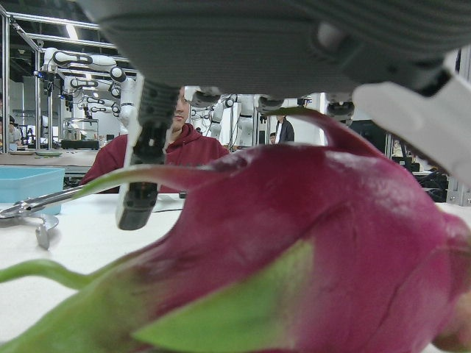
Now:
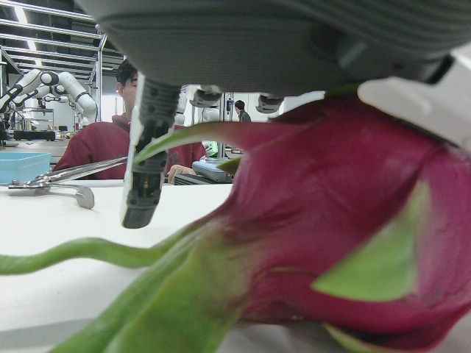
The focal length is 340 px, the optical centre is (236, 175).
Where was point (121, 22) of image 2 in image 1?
on the gripper
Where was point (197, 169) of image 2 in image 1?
hidden
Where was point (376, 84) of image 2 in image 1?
moved
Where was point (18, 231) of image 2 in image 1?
out of view
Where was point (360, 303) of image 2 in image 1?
out of view
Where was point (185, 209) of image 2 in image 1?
hidden
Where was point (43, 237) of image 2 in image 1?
out of view
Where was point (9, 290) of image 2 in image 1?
out of view
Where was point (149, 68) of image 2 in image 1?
on the gripper
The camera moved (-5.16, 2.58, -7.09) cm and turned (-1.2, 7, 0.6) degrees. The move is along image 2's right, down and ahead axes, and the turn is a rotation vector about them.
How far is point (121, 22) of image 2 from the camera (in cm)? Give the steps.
In image 1: it moves with the camera, so can't triangulate
Depth ≈ 7.7 cm
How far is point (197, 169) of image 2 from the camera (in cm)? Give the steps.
In image 1: hidden, so can't triangulate
Depth ≈ 79.4 cm
